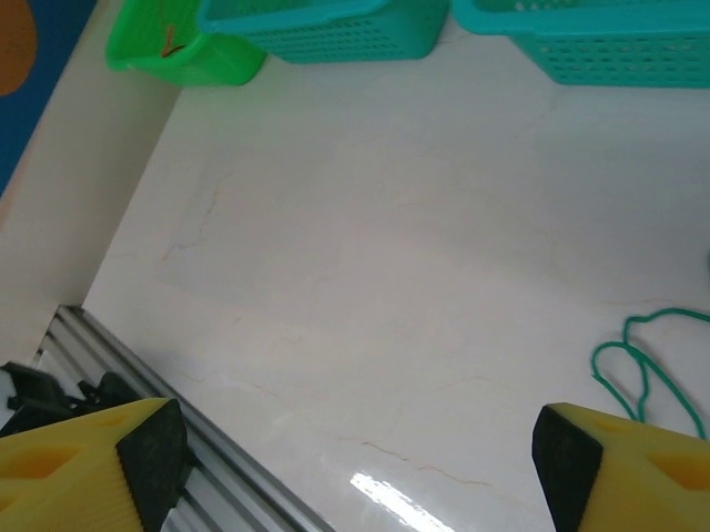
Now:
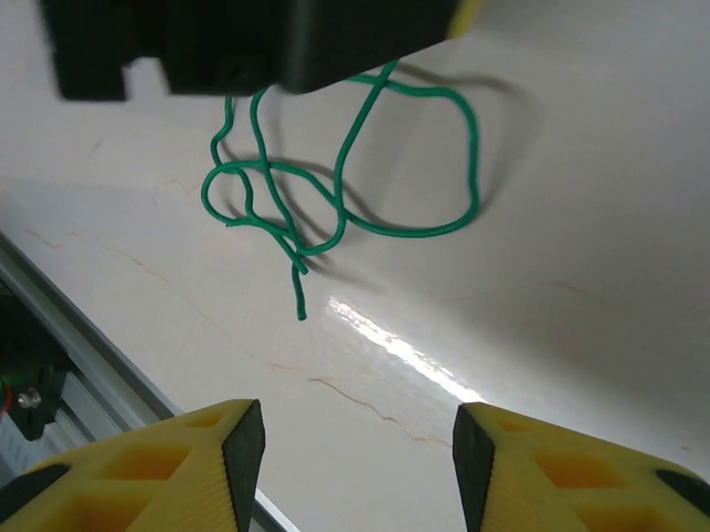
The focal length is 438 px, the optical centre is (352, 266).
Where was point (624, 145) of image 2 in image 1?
[496, 316]
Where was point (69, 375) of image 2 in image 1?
[194, 469]
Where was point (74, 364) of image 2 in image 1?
[199, 460]
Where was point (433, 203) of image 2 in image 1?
[422, 344]
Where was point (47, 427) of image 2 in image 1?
[169, 513]
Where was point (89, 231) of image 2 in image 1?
[226, 369]
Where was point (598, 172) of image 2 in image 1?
[488, 327]
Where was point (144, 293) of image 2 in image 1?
[260, 405]
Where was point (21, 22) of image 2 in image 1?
[198, 255]
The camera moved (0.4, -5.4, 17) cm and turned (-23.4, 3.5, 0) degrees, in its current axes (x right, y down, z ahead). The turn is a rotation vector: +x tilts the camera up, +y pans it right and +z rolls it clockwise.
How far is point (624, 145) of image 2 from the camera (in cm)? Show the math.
Same point in image 1: (496, 316)
Lens distortion: small
Corrected for the turn = (496, 316) rotated by (23.4, -3.5, 0) degrees = (471, 134)
Shift in x = 471 - 624 = -153 px
Pixels from centre = 471 - 352 = 119 px
Depth = (focal length * move right - pixels from centre * move ahead) / shift = (438 * 0.4 - 119 * 17) / (-153) = (175.2 - 2023) / (-153) = -1847.8 / (-153) = 12.1 cm
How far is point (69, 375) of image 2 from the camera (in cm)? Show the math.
Same point in image 1: (194, 469)
Lens distortion: small
Corrected for the turn = (194, 469) rotated by (23.4, -3.5, 0) degrees = (179, 279)
Shift in x = 179 - 69 = 110 px
Pixels from centre = 179 - 352 = -173 px
Depth = (focal length * move right - pixels from centre * move ahead) / shift = (438 * 0.4 - (-173) * 17) / 110 = (175.2 - (-2941)) / 110 = 3116.2 / 110 = 28.3 cm
